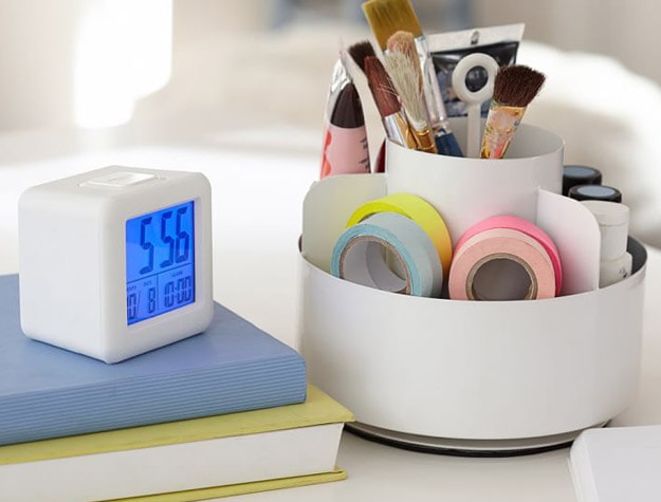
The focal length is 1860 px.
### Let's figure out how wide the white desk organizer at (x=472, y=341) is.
7.2 inches.

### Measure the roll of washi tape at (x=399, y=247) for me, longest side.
2.3 inches.

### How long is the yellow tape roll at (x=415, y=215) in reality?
1.9 inches.

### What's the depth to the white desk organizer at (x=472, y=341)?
38.4 inches.

